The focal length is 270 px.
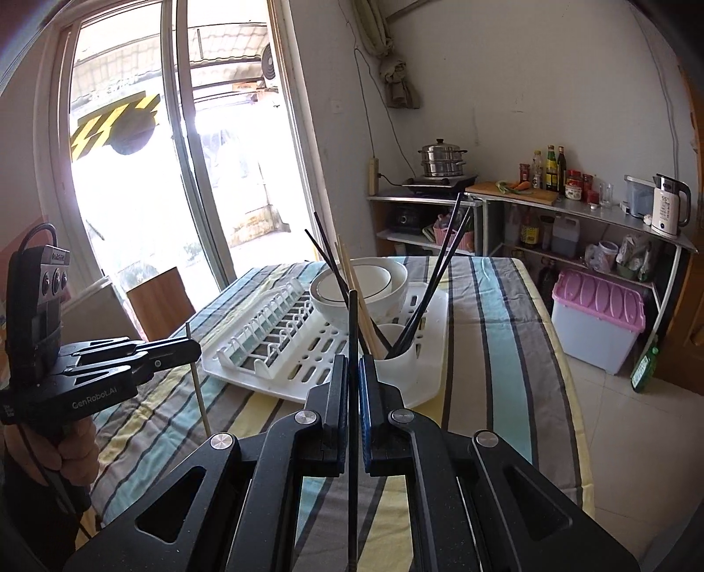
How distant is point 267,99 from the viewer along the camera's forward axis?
2.572 metres

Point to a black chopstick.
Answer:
(353, 326)

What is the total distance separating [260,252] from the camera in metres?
2.693

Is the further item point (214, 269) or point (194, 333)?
point (214, 269)

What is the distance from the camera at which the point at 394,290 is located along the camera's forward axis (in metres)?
0.392

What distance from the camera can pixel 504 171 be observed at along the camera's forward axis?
1305mm

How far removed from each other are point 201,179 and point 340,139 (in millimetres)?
798

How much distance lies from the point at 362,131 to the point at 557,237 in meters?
1.284

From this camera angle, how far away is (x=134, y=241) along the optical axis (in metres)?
0.984

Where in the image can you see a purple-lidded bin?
[596,321]

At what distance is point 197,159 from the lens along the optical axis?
1.023 m

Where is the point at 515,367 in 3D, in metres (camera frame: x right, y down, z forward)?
(0.220, 0.096, 0.302)

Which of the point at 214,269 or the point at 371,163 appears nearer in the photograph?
the point at 214,269

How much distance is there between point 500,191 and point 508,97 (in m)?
0.699

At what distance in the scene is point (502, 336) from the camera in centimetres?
35.8

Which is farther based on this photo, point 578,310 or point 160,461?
point 578,310

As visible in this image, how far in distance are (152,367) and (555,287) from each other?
143.4 cm

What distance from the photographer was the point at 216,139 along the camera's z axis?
2330mm

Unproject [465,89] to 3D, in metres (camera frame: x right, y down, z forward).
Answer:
(0.716, -1.276, 1.204)
